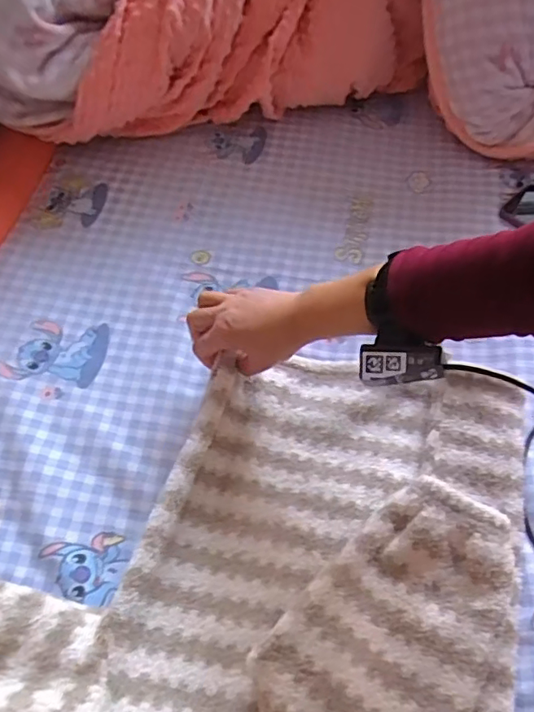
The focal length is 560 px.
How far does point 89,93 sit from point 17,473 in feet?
1.652

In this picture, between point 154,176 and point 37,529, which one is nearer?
point 37,529

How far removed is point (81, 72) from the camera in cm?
76.6

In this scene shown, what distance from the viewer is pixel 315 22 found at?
0.801 metres

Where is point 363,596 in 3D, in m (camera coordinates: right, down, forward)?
(0.083, 0.201, 0.470)

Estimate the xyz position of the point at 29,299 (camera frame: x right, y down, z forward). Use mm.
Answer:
(-286, -70, 739)

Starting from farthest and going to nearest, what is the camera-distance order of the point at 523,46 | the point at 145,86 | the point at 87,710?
the point at 145,86
the point at 523,46
the point at 87,710

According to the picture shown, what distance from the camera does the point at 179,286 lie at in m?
0.727

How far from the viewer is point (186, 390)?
25.02 inches

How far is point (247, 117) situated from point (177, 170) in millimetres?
142

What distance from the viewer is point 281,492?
1.783 ft

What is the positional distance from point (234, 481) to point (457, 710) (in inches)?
10.39

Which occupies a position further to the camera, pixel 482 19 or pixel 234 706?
pixel 482 19

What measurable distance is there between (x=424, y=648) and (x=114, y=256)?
58.4 cm

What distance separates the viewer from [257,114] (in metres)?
0.863

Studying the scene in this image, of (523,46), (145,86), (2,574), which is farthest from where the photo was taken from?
(145,86)

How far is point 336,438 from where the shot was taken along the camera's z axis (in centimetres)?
56.4

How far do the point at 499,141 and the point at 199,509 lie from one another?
652 mm

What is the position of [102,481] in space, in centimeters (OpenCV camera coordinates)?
(-15.8, 12.3, 58.6)

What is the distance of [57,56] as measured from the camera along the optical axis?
74.8cm

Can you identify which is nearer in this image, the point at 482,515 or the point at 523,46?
the point at 482,515

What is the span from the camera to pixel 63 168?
0.859 metres

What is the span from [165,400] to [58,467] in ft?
0.395
